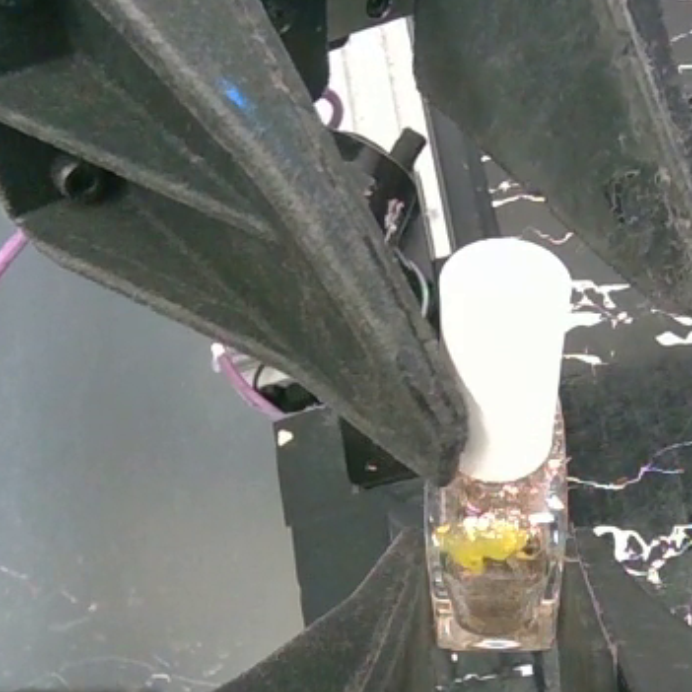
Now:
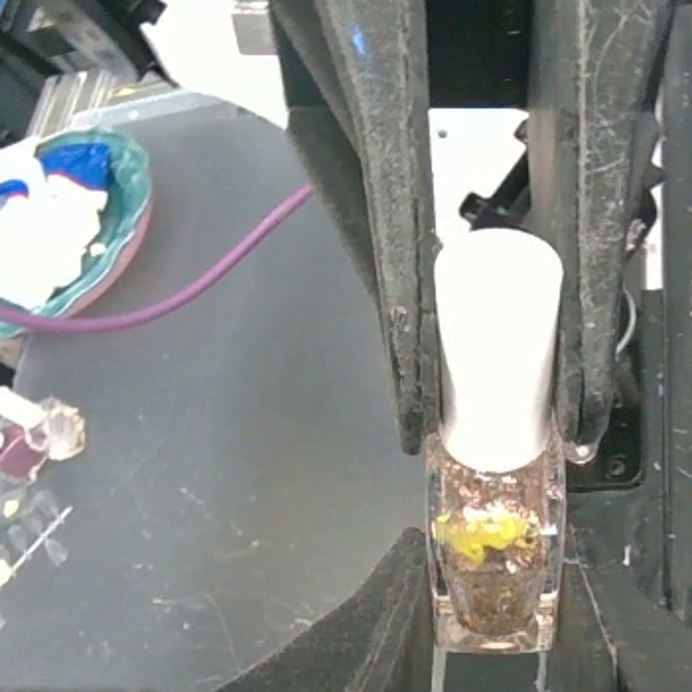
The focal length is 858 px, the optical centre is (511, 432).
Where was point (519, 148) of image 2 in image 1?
hidden
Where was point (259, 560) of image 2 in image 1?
[100, 624]
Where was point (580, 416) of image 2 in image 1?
moved
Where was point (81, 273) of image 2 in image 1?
out of view
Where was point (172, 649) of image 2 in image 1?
out of view
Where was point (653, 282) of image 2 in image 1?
[441, 249]
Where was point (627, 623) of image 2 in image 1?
on the gripper
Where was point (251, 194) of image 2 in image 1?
[7, 235]
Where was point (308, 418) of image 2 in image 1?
[120, 464]
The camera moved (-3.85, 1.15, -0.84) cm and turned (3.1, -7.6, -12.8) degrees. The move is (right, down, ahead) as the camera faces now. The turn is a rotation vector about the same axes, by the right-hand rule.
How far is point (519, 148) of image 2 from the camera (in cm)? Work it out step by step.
Match in image 1: hidden, so can't triangulate
Estimated depth ≈ 39.8 cm
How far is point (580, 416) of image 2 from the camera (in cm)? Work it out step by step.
Match in image 1: it moved, so can't triangulate
Estimated depth ≈ 11.5 cm
